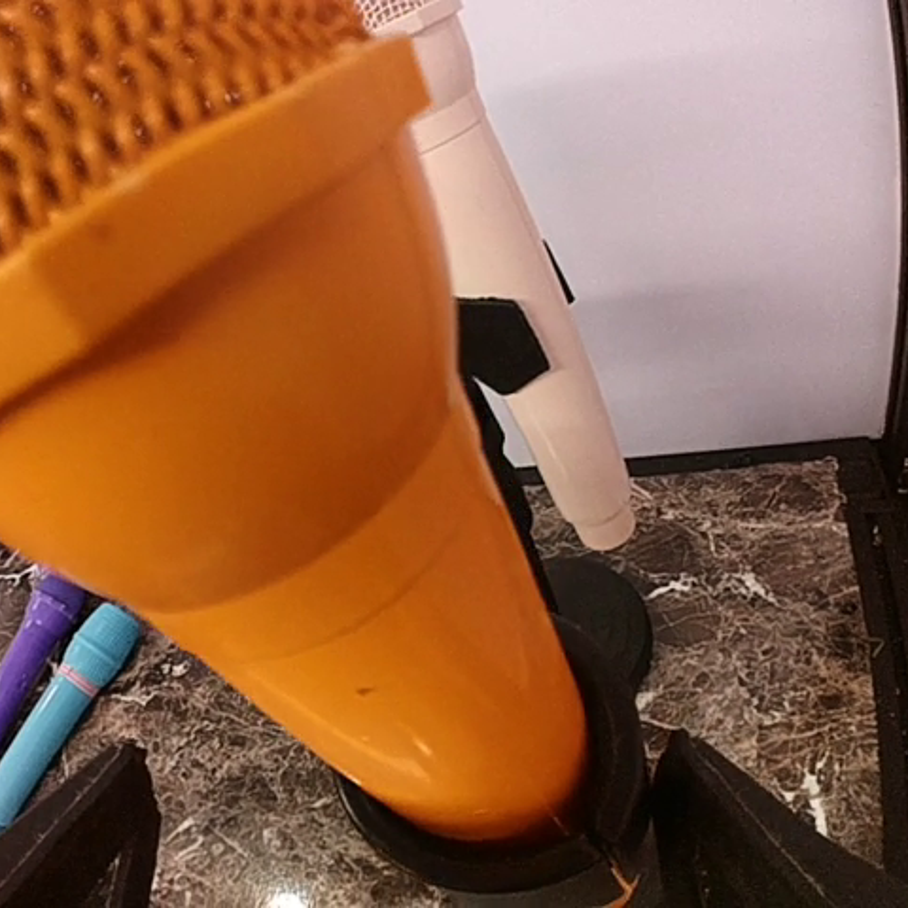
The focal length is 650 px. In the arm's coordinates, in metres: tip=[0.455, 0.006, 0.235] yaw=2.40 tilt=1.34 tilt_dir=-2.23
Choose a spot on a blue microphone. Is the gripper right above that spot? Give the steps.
Blue microphone: at (101, 647)
Spot straight below the gripper: (406, 785)
Error right in the image ≈ -0.318 m
Error up in the image ≈ 0.211 m
Image right, in the arm's axes = (cos(yaw), sin(yaw)) = (cos(2.40), sin(2.40)) = (-0.737, 0.675)
Image up, in the arm's axes = (-sin(yaw), cos(yaw)) = (-0.675, -0.737)
Move = error right × image right + error up × image up = -0.318 × (-0.737, 0.675) + 0.211 × (-0.675, -0.737) = (0.092, -0.370) m
Goal = tip + move = (0.455, 0.006) + (0.092, -0.370) = (0.547, -0.364) m
Length of the move = √(0.092² + (-0.370)²) = 0.381 m
Lined up (within 0.02 m)? 0.381 ≥ 0.02, so no
